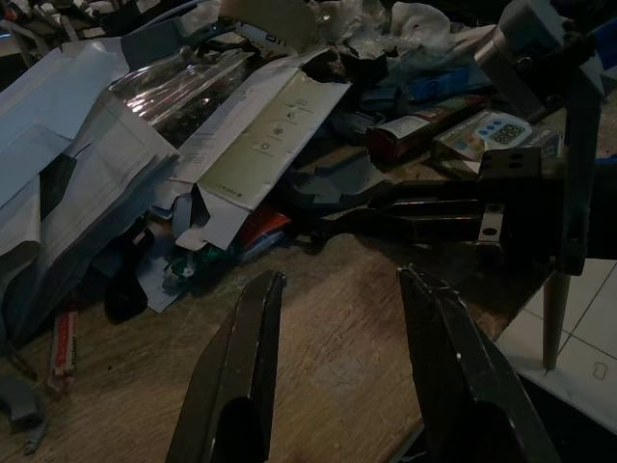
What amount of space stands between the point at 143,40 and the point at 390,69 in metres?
0.229

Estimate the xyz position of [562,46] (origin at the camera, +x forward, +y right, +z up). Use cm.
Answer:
(15.2, 9.5, 6.9)

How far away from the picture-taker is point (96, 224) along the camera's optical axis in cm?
20.7

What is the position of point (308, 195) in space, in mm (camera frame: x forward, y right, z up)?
(276, -2, 23)

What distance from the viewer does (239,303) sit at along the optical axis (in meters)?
0.089

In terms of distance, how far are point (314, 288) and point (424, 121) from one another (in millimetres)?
186

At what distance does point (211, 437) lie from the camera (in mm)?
61

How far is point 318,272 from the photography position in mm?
248

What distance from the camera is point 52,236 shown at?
8.18 inches

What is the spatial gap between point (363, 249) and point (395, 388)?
0.097 m

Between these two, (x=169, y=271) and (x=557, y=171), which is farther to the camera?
(x=169, y=271)

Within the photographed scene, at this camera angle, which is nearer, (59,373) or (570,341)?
(59,373)

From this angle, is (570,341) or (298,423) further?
(570,341)

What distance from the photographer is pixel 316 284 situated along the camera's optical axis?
24.1 cm

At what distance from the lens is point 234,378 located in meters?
0.070

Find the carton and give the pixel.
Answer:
[260, 134]

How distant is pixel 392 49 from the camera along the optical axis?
371mm
